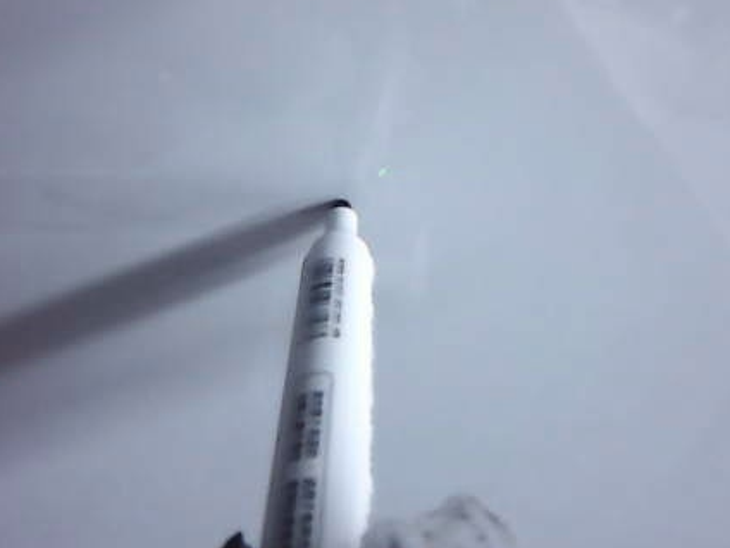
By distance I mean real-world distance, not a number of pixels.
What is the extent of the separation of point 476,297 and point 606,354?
0.043 meters

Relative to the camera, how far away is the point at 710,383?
0.210 m

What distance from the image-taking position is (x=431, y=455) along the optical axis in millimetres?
220

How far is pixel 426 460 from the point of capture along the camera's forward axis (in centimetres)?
22.1

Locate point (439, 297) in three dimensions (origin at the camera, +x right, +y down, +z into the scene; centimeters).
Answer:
(1.8, 0.5, 18.4)

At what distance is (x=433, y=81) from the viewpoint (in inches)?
5.86

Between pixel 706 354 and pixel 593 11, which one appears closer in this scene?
pixel 593 11

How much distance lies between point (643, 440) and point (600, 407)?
0.021 m

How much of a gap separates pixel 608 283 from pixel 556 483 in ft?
0.243

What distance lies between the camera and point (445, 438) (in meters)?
0.216

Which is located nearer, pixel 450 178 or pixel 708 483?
pixel 450 178

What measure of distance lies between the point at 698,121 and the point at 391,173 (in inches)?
2.59

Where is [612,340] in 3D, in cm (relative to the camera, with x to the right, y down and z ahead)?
(6.3, 1.7, 20.0)

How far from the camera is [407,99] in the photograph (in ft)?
0.495

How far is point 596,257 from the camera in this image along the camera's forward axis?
18.3 centimetres

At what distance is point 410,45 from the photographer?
144 millimetres

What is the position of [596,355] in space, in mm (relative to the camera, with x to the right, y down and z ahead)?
(60, 21, 203)

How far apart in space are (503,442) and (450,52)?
0.385 ft

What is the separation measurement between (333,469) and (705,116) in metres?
0.114

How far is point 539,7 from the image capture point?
14.2 cm

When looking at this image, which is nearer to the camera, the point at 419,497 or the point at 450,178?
the point at 450,178
